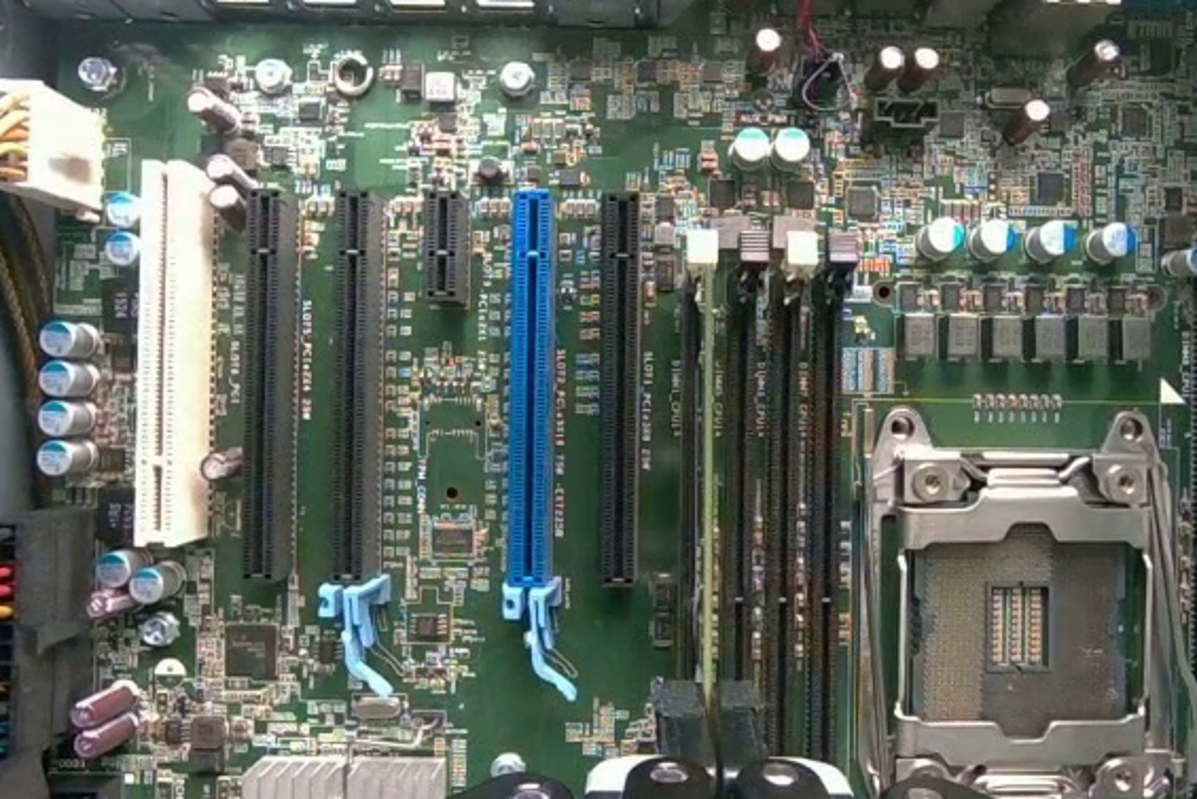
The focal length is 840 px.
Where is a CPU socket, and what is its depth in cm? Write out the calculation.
Location: (1017, 607)
Edges: (867, 621), (1174, 627)
Apparent size = √((1174 − 867)² + (627 − 621)²) = 307 px
True size ≈ 7.6 cm
Depth = focal length × true size / apparent size = 840 × 7.6 / 307 = 20.8 cm
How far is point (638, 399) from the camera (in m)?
0.201
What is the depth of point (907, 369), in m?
0.203
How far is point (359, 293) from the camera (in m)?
0.193
